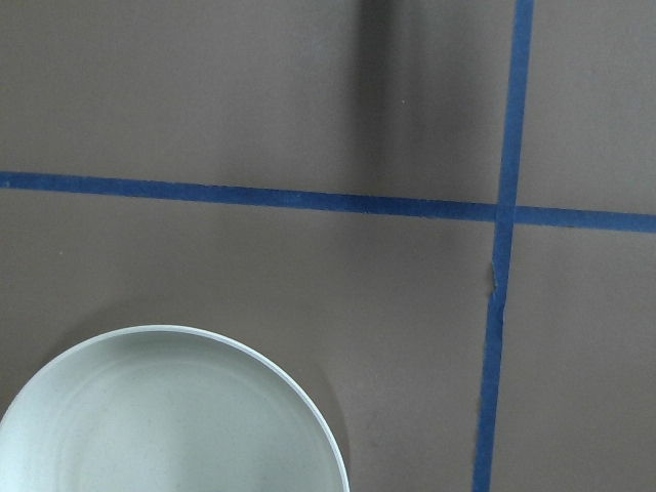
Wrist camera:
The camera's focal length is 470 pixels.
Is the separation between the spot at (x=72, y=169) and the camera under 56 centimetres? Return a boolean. True
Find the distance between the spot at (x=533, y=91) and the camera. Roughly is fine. 26 centimetres.
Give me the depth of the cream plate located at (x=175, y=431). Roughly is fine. 28 centimetres.
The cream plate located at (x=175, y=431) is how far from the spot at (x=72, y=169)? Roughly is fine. 16 centimetres.
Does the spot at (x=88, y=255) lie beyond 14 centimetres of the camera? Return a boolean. True
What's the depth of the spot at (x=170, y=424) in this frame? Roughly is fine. 28 centimetres.
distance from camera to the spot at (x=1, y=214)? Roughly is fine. 28 centimetres.
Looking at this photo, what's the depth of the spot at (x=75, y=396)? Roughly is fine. 27 centimetres.
